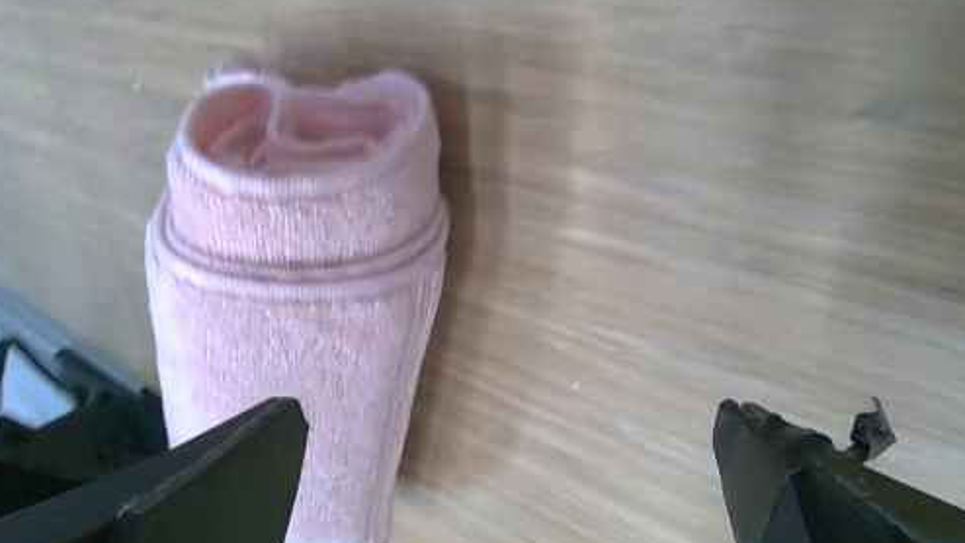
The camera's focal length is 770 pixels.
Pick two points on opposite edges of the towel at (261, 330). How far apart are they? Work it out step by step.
Real span ≈ 8.3 cm
Opposite edges: (156, 329), (429, 332)
Span in the image = √((429 - 156)² + (332 - 329)²) = 273 px
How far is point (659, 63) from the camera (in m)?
0.177
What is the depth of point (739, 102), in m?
0.169
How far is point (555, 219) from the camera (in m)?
0.218
